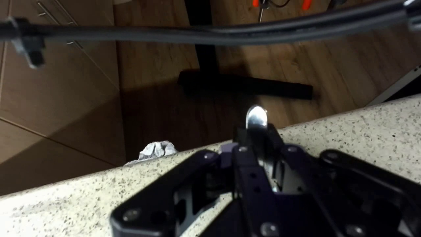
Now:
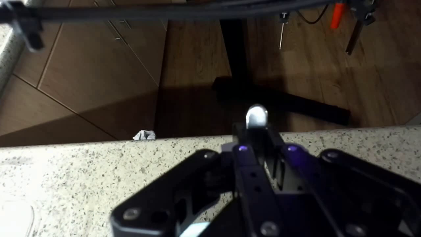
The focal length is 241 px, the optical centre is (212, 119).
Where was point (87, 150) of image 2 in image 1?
[113, 180]
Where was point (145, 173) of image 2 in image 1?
hidden
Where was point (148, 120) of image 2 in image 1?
[119, 127]
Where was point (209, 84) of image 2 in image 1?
[173, 79]
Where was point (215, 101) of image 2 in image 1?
[183, 96]
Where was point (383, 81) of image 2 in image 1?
[333, 54]
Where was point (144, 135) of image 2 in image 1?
[161, 147]
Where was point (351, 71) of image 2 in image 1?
[304, 49]
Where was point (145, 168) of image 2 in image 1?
hidden
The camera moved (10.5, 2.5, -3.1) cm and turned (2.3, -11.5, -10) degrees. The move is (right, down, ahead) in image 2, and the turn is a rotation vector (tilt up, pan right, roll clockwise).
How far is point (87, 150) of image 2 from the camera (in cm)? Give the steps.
Match in image 1: (113, 180)
Lens distortion: small
Corrected for the turn = (113, 180) rotated by (-2.3, 11.5, 10) degrees = (156, 173)
Shift in x = 156 − 87 = 69 px
Pixels from centre = 156 − 212 = -56 px
Depth = (focal length × move right − pixels from centre × move ahead) ÷ shift = (241 × 10.5 − (-56) × (-3.1)) ÷ 69 = (2530.5 − 173.6) ÷ 69 = 2356.9 ÷ 69 = 34.2 cm
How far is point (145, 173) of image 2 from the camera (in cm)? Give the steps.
Match in image 1: hidden, so can't triangulate
Depth ≈ 31.3 cm
